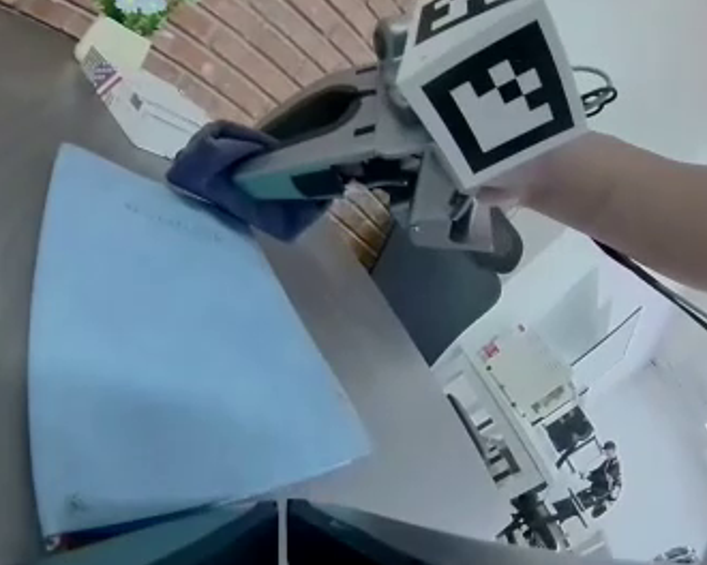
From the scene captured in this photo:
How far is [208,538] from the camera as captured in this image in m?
0.06

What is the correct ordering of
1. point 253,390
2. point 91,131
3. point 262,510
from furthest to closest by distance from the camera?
point 91,131 → point 253,390 → point 262,510

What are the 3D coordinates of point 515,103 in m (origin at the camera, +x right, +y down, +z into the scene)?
(0.069, -0.075, 0.129)

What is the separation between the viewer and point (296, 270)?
0.32m

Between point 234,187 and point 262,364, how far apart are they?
0.431ft

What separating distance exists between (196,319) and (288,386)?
0.184ft

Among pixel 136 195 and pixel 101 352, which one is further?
pixel 136 195

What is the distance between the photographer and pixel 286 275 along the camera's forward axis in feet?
0.96

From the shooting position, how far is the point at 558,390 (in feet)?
3.90

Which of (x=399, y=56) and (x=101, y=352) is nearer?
(x=101, y=352)

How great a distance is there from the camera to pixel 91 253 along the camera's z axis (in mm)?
109

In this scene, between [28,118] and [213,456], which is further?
[28,118]

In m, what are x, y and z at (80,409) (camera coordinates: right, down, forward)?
(-0.075, 0.033, 0.064)

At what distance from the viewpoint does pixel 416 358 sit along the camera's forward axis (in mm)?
473

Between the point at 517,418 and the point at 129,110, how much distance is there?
1.35 m

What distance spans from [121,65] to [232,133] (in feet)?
1.03

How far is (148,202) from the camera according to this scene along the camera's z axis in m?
0.18

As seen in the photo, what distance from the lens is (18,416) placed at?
0.168ft

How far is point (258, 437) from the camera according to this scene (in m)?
0.11

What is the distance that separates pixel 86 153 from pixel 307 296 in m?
0.21

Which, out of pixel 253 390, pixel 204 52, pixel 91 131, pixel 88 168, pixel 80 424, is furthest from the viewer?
pixel 204 52

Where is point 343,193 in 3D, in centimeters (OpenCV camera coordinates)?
(-0.5, -5.3, 19.5)

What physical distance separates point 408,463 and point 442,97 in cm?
22.4
